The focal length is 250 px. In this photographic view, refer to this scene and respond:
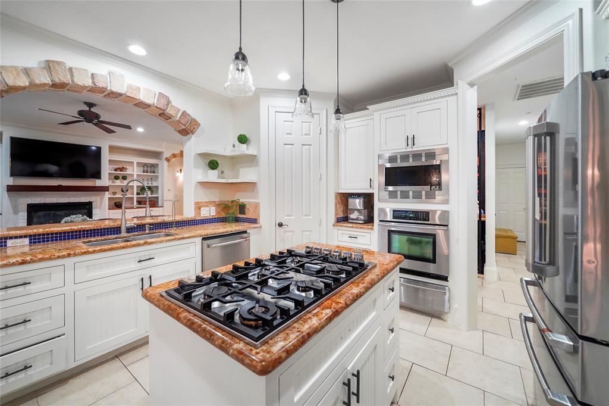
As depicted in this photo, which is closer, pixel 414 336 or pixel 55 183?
pixel 414 336

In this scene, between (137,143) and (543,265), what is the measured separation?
8.10 metres

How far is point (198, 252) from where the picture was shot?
8.42 feet

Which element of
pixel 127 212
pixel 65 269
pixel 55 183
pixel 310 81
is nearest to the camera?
pixel 65 269

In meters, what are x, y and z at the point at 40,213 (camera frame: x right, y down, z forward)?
(-5.57, 0.22, 5.20)

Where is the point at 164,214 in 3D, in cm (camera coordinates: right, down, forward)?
(-411, 32, 723)

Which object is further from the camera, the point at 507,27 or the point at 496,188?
the point at 496,188

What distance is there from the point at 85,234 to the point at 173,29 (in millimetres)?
2040

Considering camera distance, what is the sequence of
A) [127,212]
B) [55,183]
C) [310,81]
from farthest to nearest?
[127,212] > [55,183] > [310,81]

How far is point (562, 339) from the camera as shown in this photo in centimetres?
96

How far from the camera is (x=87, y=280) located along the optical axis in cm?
185

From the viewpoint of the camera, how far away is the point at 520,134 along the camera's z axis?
5.66 metres

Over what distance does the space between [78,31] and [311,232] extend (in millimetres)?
2983

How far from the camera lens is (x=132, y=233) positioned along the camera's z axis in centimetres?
265

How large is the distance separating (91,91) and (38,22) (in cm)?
56

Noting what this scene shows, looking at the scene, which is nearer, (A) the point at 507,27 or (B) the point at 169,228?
(A) the point at 507,27

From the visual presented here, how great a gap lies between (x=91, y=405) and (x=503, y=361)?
121 inches

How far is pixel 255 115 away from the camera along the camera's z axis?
3.34 m

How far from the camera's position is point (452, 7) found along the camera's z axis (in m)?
1.83

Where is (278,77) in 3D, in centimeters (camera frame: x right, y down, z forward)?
(-31, -147, 288)

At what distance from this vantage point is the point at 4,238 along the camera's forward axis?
1.96 meters

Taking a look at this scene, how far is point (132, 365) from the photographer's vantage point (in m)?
1.99

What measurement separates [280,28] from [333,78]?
1.06 m
